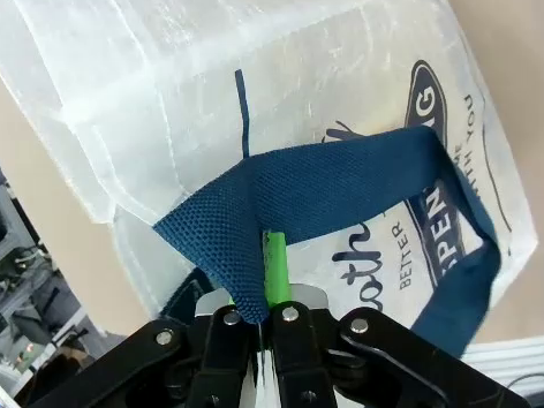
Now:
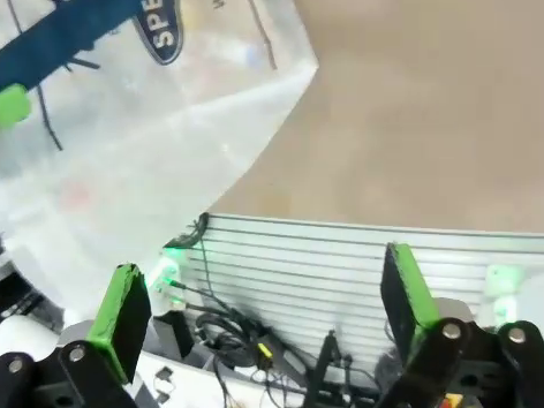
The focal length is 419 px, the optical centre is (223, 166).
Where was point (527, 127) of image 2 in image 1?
out of view
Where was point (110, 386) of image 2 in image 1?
on the gripper
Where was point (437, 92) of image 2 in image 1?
out of view
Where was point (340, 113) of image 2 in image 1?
[535, 255]
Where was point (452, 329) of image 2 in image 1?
on the gripper
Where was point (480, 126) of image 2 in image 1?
out of view
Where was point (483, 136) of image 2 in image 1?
out of view
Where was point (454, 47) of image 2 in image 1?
out of view
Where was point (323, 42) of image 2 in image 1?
[529, 191]
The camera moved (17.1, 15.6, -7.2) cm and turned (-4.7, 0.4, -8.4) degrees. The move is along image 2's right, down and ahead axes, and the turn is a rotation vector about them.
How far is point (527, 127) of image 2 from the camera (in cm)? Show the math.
Same point in image 1: out of view, so can't triangulate
Estimated depth ≈ 32.2 cm
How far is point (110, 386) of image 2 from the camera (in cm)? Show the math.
Same point in image 1: it moves with the camera, so can't triangulate
Estimated depth ≈ 8.4 cm
